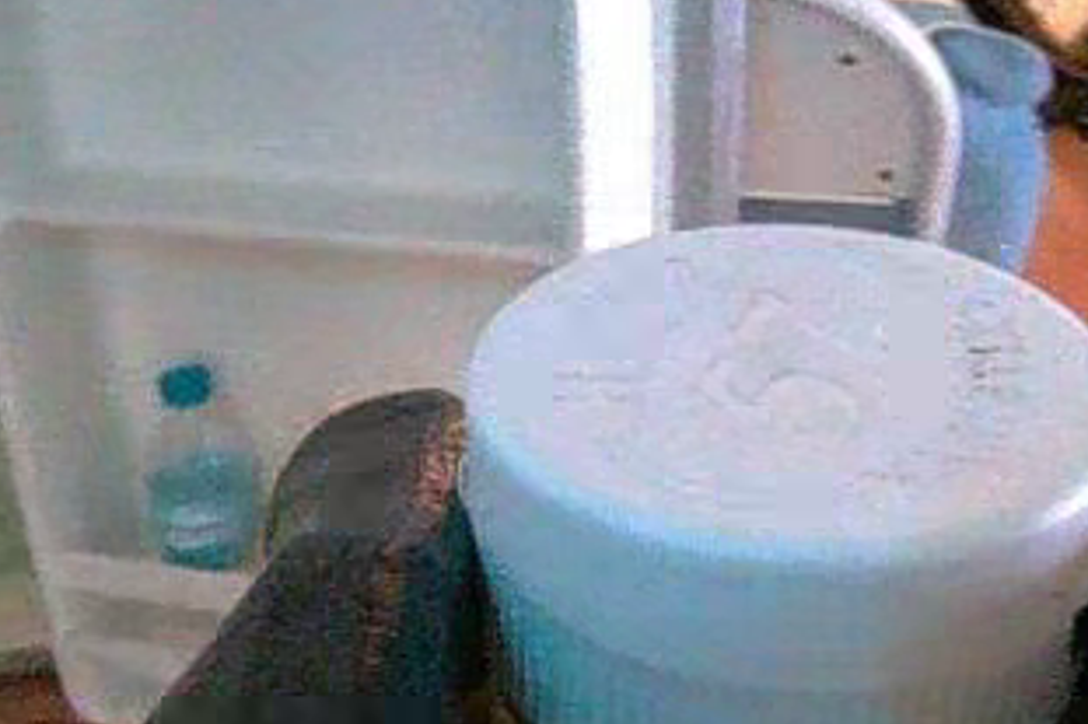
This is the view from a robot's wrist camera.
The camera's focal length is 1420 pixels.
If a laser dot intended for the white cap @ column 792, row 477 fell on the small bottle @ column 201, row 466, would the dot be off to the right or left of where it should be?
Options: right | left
left
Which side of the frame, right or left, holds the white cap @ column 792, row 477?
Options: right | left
right
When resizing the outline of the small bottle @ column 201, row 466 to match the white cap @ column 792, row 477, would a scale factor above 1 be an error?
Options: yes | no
yes
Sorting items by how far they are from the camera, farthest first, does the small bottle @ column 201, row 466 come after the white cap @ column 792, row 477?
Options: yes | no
no
